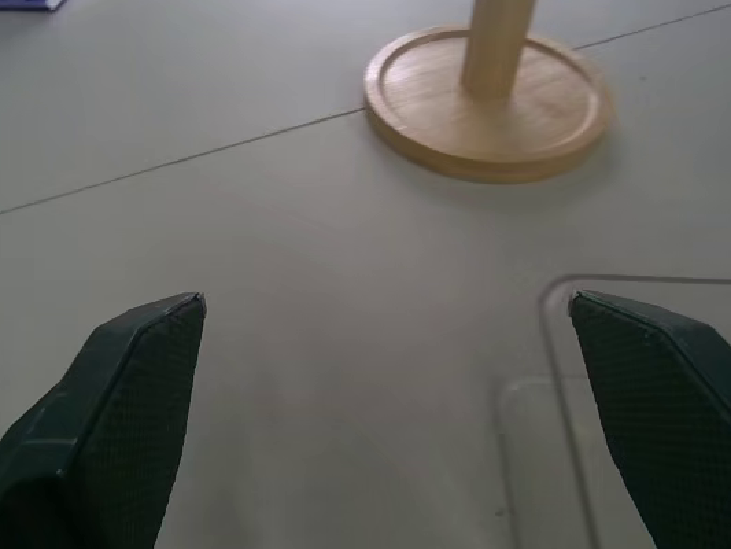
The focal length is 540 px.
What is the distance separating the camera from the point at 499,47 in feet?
0.88

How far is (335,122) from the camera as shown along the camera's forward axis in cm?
29.4

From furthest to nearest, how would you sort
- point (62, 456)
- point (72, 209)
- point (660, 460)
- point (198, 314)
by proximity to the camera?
1. point (72, 209)
2. point (198, 314)
3. point (660, 460)
4. point (62, 456)

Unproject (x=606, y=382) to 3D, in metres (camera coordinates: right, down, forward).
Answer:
(0.040, 0.018, 0.091)

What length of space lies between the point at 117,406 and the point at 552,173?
23.7 cm

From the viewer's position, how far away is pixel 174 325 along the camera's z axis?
0.08 metres

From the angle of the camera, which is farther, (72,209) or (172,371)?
(72,209)

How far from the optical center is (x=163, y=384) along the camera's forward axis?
78mm

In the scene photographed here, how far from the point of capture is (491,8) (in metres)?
0.26

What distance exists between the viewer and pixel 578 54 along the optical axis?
313 millimetres

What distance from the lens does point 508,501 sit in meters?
0.15

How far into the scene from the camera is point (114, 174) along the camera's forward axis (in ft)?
0.85

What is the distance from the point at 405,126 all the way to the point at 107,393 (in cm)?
23.2

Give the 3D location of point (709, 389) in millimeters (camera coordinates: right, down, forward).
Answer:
(41, 14, 66)

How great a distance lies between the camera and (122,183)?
0.26 m

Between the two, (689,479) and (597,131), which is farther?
(597,131)

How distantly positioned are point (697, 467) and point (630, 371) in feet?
0.06

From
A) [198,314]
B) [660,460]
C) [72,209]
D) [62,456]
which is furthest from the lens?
[72,209]

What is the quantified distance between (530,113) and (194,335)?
236mm

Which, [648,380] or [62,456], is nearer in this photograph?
[62,456]

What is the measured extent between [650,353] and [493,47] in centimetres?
22.9

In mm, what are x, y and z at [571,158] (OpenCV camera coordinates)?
(97, -55, 261)
